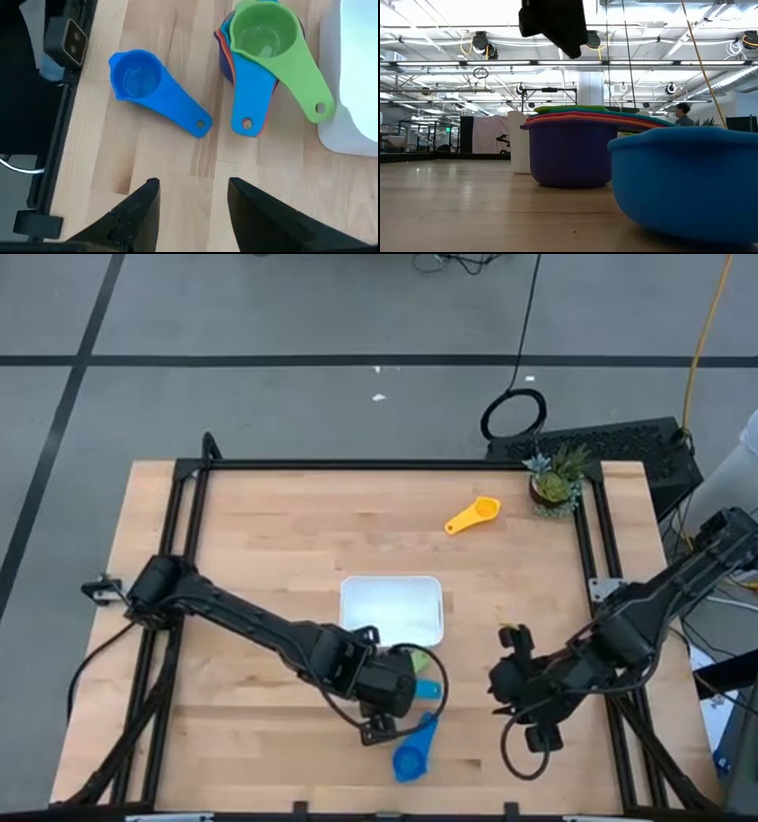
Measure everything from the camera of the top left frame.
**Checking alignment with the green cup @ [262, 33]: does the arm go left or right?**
right

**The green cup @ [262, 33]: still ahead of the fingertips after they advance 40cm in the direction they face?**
no

